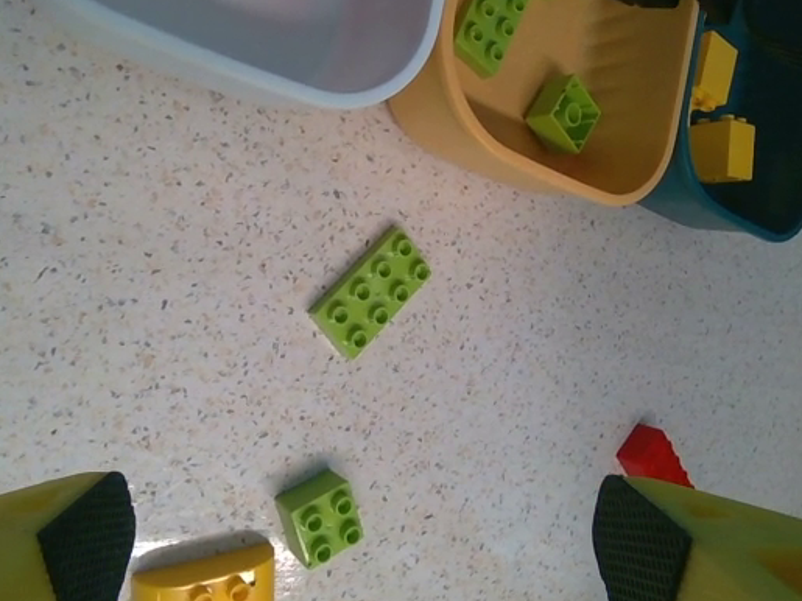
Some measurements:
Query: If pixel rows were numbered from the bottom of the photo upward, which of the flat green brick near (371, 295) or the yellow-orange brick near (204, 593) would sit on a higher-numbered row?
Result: the flat green brick
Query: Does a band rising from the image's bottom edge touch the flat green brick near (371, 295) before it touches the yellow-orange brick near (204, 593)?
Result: no
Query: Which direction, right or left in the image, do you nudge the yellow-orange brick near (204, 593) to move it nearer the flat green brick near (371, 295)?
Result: right
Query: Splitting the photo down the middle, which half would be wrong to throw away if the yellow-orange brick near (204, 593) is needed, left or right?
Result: left
